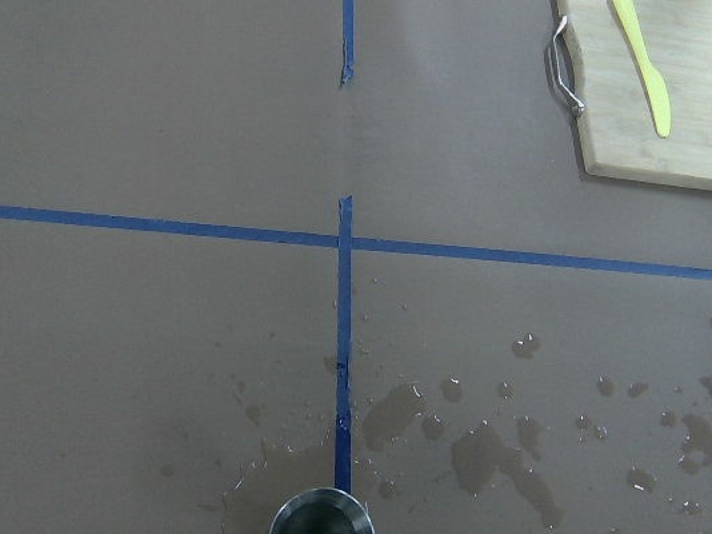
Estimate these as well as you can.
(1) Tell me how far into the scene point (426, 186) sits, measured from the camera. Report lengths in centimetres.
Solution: Point (426, 186) sits about 50.2 cm away.
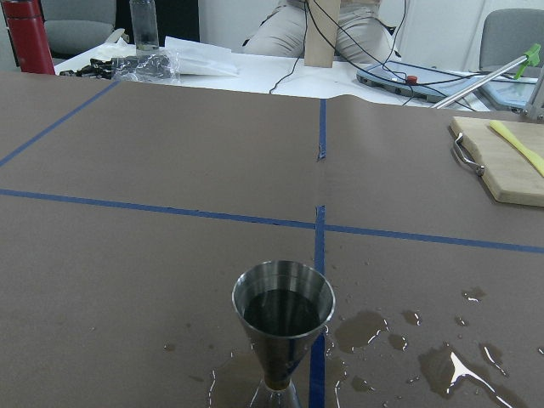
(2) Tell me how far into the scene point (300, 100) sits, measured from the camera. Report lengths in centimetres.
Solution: Point (300, 100) sits about 73.0 cm away.
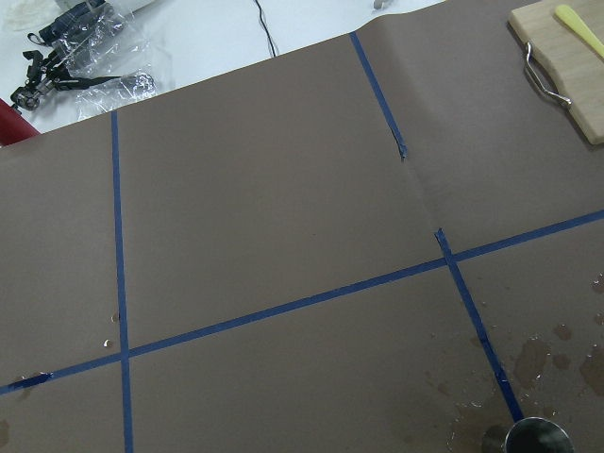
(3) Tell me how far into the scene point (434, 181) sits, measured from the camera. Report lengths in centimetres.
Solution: Point (434, 181) sits about 54.9 cm away.
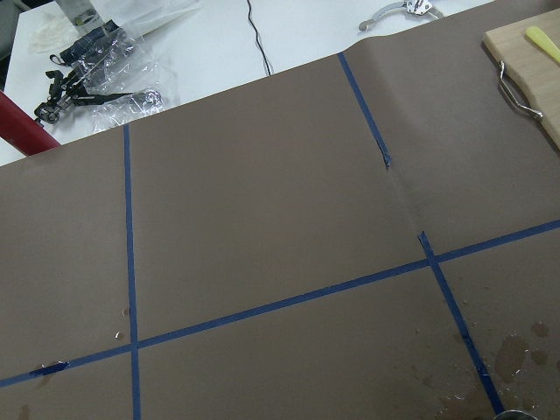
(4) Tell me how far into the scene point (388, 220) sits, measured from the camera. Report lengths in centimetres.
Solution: Point (388, 220) sits about 54.2 cm away.
